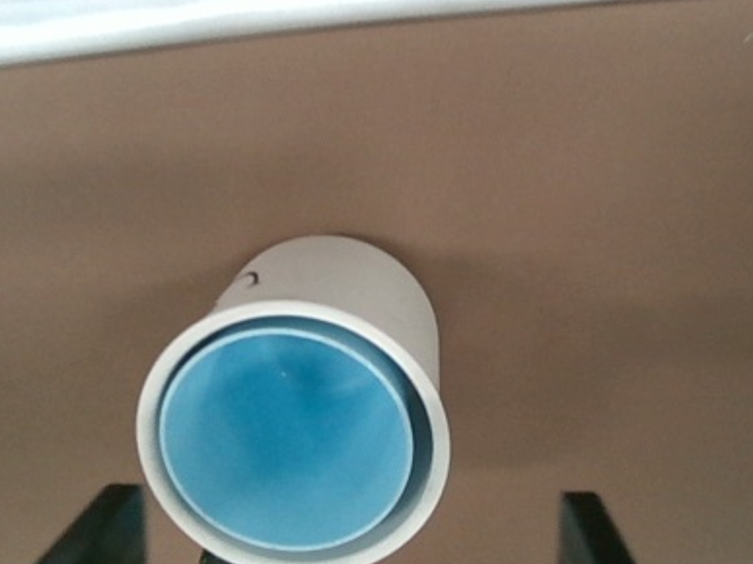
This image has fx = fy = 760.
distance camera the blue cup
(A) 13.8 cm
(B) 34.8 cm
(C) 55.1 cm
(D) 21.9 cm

(D) 21.9 cm

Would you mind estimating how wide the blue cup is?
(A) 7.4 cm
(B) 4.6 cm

(A) 7.4 cm

